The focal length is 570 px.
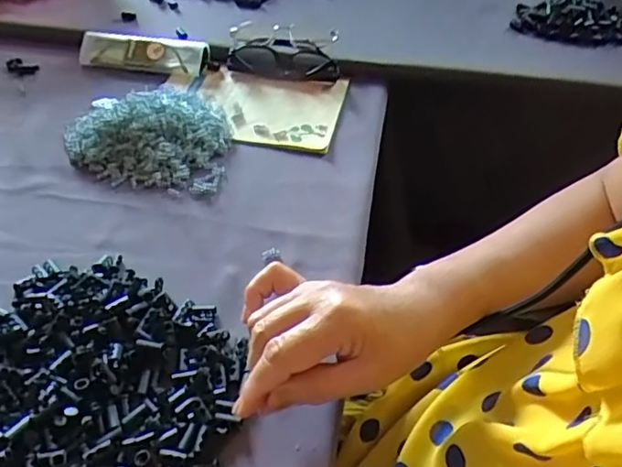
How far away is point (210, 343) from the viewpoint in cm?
41.2

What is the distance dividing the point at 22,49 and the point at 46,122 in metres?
0.151

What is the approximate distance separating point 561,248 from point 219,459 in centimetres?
27.9

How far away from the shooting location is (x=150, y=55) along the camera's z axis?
0.691 m

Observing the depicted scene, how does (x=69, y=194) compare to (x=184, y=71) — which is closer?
(x=69, y=194)

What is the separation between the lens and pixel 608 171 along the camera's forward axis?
456 millimetres

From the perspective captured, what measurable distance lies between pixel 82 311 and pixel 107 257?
67mm

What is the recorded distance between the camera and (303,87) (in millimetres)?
674

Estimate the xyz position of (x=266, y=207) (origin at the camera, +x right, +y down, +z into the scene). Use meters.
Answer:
(-0.041, -0.024, 0.527)

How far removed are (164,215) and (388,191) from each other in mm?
325

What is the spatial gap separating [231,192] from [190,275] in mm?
107

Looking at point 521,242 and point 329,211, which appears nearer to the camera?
point 521,242

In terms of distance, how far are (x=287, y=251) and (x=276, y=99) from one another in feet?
0.808

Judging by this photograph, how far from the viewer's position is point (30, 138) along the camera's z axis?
23.87 inches

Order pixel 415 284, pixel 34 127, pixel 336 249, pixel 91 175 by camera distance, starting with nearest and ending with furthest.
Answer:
pixel 415 284
pixel 336 249
pixel 91 175
pixel 34 127

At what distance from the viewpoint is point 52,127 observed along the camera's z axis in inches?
24.55

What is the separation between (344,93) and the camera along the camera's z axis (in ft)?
2.228

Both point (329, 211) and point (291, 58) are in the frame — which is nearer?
point (329, 211)

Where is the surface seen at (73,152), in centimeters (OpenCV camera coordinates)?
(-23.9, -8.1, 57.0)

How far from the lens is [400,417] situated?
42.9 centimetres

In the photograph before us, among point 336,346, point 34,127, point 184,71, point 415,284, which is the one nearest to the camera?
point 336,346

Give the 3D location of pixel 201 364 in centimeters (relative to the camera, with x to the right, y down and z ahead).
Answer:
(-7.8, 9.3, 40.4)

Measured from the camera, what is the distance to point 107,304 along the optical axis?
0.422 m
